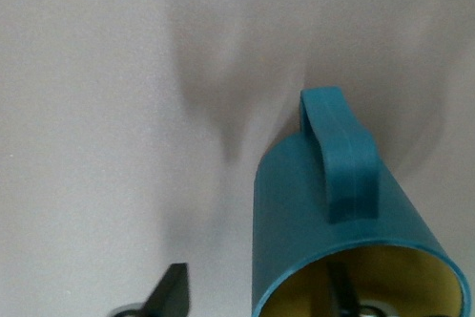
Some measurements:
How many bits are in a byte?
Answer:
Eight bits
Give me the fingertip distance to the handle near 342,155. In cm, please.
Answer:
7.9 cm
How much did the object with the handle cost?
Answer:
The photo doesn't show its price, so I can't tell.
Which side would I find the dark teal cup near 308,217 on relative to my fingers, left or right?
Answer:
Right
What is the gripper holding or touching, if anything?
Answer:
Its fingers are around the rim of a teal cup, with one appearing to be inside it, but I can't tell if they're touching it.
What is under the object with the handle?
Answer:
A plain pale grey surface is under it.
